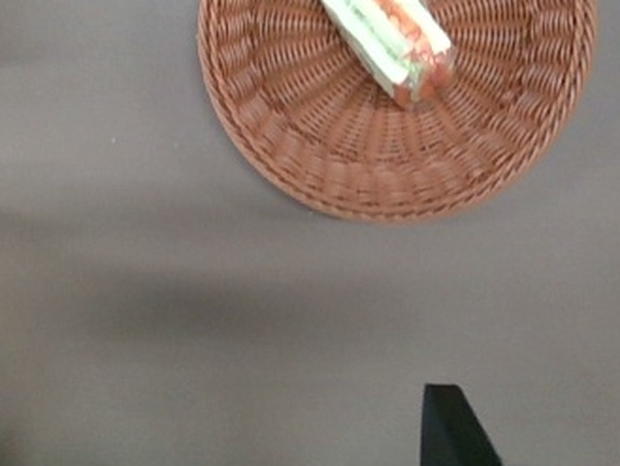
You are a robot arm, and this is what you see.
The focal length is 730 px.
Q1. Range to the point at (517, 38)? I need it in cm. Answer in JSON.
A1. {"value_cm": 57.6}

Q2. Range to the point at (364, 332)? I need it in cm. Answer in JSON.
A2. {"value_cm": 66.1}

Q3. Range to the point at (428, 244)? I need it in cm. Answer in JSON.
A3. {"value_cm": 63.9}

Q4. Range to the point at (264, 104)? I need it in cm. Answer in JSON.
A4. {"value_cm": 58.5}

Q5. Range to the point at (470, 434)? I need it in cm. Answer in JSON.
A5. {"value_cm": 13.0}

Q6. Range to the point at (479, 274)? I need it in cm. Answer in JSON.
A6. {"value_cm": 64.8}

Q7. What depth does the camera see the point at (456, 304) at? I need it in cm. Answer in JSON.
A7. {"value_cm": 65.5}

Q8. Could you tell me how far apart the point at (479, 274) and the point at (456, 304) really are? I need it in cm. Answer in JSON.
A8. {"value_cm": 3.3}

